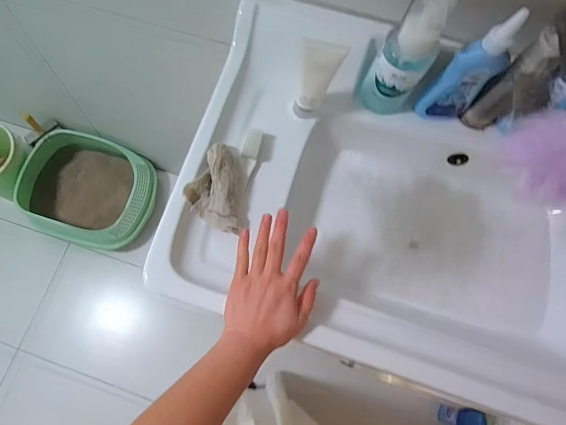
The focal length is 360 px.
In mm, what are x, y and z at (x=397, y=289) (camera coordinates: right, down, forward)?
(180, 123, 598)

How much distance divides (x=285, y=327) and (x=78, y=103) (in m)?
1.052

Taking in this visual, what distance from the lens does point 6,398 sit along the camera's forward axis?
1061 mm

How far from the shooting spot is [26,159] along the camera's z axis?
109.8cm

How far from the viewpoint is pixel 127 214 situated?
1217 millimetres

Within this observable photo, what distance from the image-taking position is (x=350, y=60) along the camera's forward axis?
1.876 ft

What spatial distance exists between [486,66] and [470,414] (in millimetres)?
1122

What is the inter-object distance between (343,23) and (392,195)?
11.29 inches

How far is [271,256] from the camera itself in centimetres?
44.4

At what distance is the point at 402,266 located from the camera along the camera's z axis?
2.007ft

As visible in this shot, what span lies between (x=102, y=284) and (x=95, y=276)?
0.050m

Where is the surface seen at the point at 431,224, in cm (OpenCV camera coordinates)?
(24.2, 2.1, 62.8)

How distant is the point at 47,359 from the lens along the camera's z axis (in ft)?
3.875

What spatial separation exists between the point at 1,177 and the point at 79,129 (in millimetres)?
292

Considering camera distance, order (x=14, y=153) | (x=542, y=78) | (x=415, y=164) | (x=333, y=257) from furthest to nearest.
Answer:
(x=14, y=153)
(x=415, y=164)
(x=333, y=257)
(x=542, y=78)

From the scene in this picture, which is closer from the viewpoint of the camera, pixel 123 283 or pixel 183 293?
pixel 123 283

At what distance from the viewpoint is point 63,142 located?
3.961 ft

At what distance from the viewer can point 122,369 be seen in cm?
136.9

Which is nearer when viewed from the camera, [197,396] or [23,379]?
[197,396]

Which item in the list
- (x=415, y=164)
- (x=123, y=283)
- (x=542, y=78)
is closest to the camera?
(x=542, y=78)

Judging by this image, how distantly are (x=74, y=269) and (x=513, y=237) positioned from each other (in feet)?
4.119

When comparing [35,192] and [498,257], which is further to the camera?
[35,192]

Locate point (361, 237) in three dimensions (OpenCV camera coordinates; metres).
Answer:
(0.126, 0.041, 0.613)
